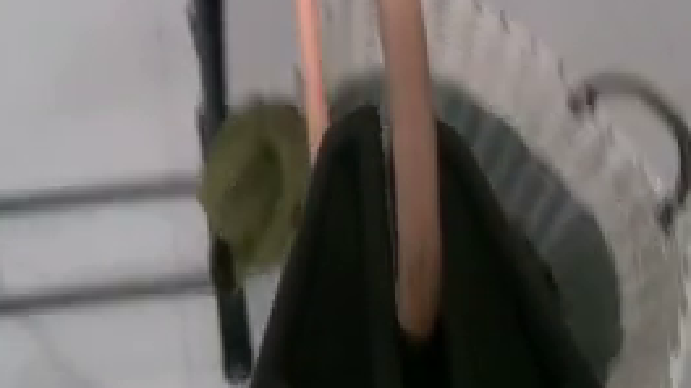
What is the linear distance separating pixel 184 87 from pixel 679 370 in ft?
2.615

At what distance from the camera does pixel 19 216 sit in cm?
114.4

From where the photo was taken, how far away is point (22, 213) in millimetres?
1146

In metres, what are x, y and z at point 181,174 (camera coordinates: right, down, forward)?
(-0.233, -0.030, 1.190)

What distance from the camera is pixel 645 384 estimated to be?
75.8 cm

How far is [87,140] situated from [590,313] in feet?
2.356

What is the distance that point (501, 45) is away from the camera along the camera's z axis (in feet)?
2.738

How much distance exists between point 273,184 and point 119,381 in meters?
0.544

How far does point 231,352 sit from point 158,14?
1.766 ft

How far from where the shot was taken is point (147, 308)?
112.0cm

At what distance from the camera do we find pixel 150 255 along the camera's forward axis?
114.5 cm

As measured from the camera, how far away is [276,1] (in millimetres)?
1316

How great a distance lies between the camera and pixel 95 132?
1.203 metres

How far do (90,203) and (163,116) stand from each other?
0.166 meters

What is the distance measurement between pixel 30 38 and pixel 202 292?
0.477 meters

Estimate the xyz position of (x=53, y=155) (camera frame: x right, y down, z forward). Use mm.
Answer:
(-416, -55, 1182)

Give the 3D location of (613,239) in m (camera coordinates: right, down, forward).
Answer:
(0.272, 0.045, 0.873)

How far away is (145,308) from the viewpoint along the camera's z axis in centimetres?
112.0
